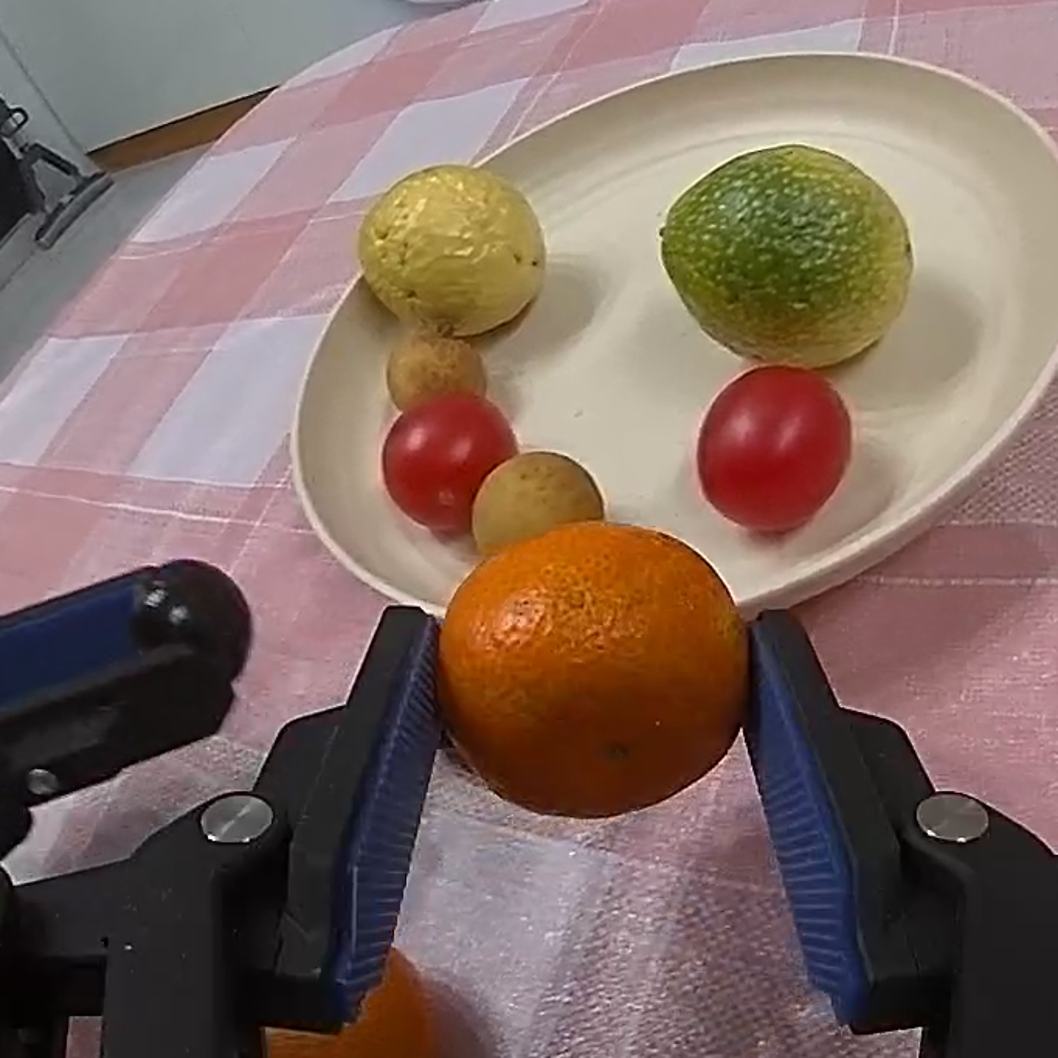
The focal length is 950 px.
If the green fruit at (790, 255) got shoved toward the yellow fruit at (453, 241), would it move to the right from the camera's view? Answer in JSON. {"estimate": "no"}
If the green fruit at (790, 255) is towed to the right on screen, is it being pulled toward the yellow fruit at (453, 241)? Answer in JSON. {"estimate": "no"}
